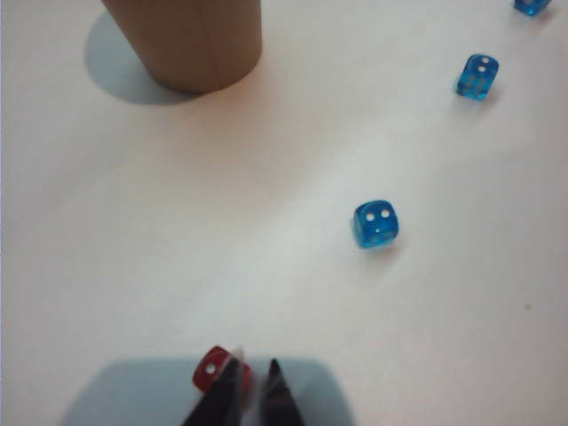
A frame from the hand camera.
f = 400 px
Starting at the gripper's fingertips, how far do you go along each camera axis (x right, y down, z forward) to get to the blue die? Answer in mm as x, y, z.
(35, -35, 28)
Assuming camera axes x right, y down, z forward, what's the position vector of the paper cup with respect to the gripper fingertips, in mm?
(-25, -98, 45)
